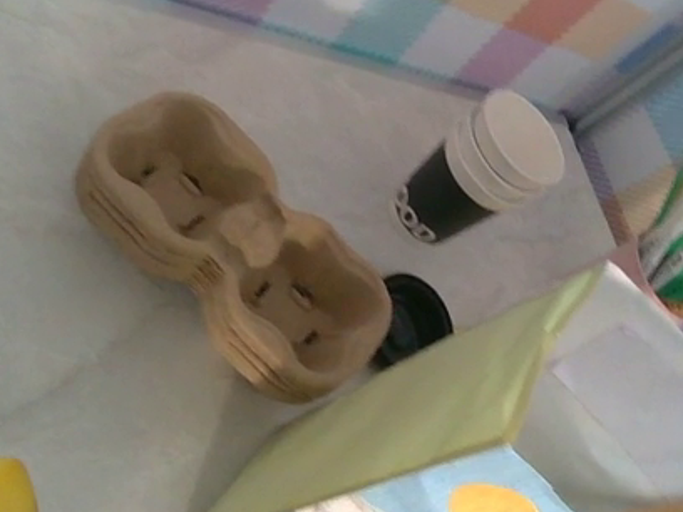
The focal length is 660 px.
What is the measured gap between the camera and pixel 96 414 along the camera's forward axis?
1.280 feet

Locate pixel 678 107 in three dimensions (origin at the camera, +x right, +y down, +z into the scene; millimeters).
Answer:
(442, -194, 840)

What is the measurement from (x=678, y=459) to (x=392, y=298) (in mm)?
275

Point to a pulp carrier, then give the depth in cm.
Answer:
(236,246), 40.1 cm

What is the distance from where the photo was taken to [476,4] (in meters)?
0.694

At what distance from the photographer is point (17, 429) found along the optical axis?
365 mm

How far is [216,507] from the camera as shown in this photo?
1.256 feet

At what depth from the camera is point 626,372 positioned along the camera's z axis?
0.289 meters

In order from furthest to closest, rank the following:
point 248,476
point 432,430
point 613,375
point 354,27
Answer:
1. point 354,27
2. point 248,476
3. point 613,375
4. point 432,430

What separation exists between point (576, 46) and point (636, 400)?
2.039 ft

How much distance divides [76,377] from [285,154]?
260 mm

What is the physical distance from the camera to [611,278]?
0.261 m

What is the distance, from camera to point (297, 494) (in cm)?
29.0

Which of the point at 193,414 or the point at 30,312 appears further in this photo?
the point at 193,414

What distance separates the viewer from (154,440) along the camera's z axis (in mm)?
402

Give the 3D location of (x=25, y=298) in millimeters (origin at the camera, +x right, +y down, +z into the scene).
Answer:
(-189, 26, 397)

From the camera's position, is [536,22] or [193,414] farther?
[536,22]

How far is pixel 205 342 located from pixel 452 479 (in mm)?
273
